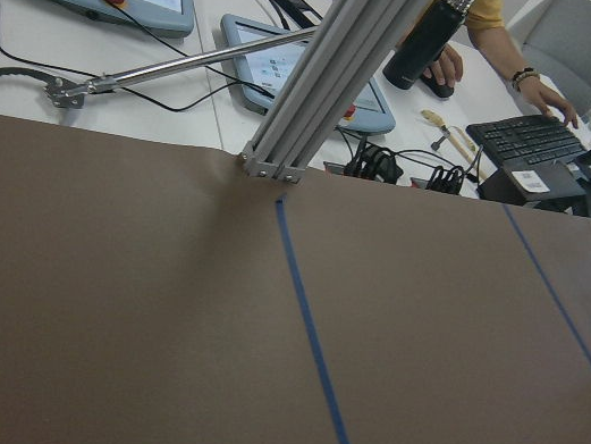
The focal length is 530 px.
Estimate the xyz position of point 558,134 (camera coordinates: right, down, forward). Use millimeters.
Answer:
(655, -218, 1317)

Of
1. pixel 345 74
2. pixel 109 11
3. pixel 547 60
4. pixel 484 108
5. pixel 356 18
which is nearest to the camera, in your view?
pixel 356 18

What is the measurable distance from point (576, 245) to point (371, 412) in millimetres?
535

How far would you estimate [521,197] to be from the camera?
92.8cm

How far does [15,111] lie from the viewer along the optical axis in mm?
602

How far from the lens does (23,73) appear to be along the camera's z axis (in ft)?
2.070

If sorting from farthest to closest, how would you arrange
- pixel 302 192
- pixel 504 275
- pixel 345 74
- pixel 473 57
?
pixel 473 57, pixel 504 275, pixel 302 192, pixel 345 74

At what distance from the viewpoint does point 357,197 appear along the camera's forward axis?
2.080 ft

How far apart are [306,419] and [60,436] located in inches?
7.24

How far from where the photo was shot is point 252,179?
56.0cm

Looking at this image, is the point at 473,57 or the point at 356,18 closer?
the point at 356,18

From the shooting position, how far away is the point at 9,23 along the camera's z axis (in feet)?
2.219

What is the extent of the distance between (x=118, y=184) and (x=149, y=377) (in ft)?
0.591

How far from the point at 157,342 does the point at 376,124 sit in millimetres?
612

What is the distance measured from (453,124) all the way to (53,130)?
0.854 m

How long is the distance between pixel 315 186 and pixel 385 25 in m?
0.214

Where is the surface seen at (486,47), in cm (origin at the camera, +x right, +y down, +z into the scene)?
(52.5, -48.2, 144.9)

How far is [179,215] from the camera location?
48.8 cm

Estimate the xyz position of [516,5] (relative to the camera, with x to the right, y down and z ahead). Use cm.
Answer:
(89.9, -88.1, 213.2)

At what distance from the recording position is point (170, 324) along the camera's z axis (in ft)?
1.380

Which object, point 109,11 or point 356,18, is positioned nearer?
point 356,18

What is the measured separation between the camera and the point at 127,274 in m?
0.428
